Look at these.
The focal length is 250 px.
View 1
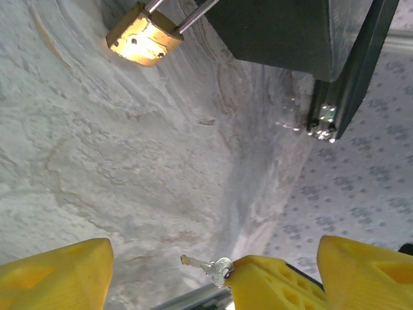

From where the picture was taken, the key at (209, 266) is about 14.2 centimeters away.
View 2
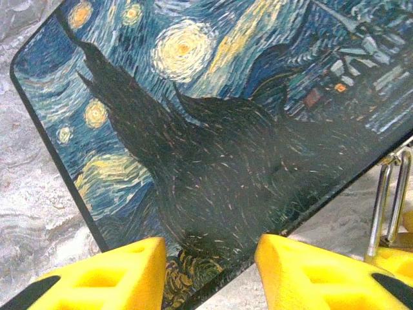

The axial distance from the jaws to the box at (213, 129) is 2.7 centimeters.
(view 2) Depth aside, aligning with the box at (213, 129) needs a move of 0.0 centimeters left and 3.7 centimeters up.
